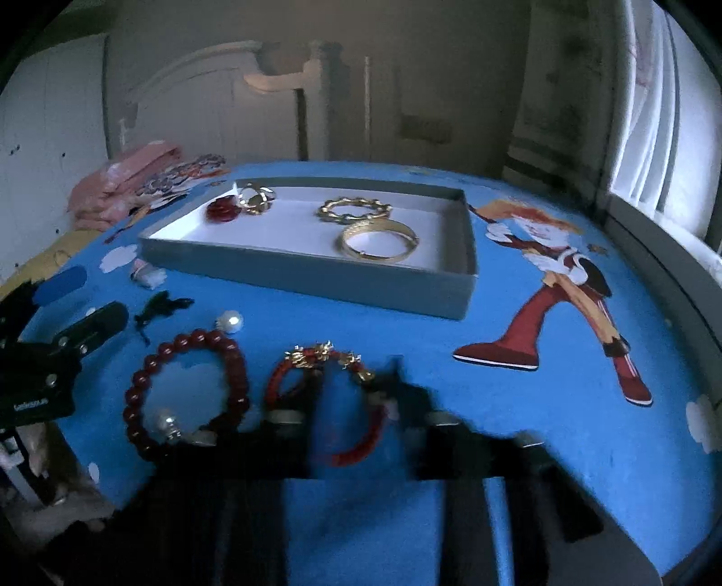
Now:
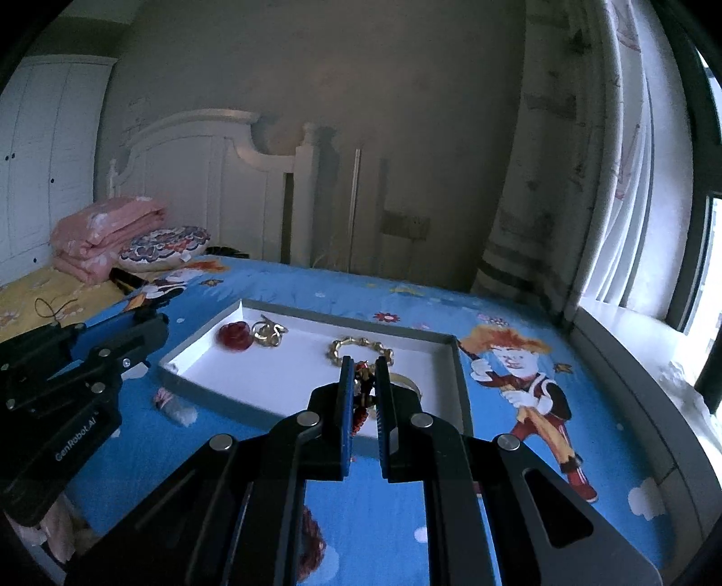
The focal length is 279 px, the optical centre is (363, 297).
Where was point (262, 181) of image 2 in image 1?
[273, 101]
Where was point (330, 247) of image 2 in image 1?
[349, 155]
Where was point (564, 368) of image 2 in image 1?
[599, 250]
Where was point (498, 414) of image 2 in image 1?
[520, 274]
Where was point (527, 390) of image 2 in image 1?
[555, 258]
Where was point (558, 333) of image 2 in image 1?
[591, 222]
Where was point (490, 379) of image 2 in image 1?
[509, 240]
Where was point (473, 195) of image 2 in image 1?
[494, 96]
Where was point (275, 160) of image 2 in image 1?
[283, 79]
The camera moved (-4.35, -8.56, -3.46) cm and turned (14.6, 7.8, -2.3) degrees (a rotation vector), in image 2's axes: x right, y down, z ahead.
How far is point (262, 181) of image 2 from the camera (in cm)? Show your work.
Match in image 1: (273, 101)
Lens distortion: too large to triangulate
Depth by eye ≈ 99.3 cm
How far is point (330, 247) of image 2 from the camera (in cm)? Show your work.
Match in image 1: (349, 155)
Lens distortion: too large to triangulate
Depth by eye ≈ 105.9 cm
